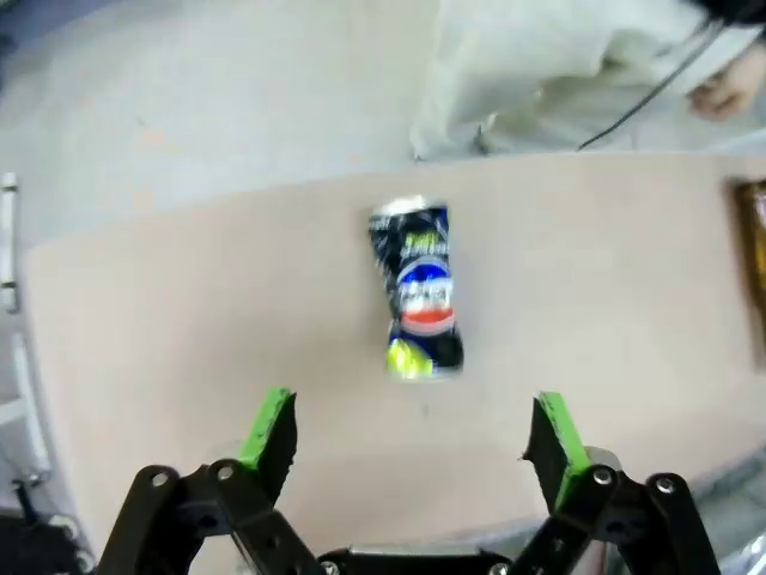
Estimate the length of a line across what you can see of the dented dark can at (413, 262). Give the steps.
Physical size ≈ 10.8 cm
Opposite edges: (405, 198), (429, 376)
Size in the image = √((429 − 405)² + (376 − 198)²) = 180 px
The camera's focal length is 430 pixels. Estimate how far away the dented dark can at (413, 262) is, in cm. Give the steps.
Distance from the camera = focal length × physical size ÷ size in the image = 430 × 10.8 ÷ 180 = 25.8 cm
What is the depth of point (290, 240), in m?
0.30
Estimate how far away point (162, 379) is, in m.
0.29
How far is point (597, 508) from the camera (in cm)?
8.3
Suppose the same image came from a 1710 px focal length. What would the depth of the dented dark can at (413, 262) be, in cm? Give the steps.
Distance from the camera = focal length × physical size ÷ size in the image = 1710 × 10.8 ÷ 180 = 102.6 cm
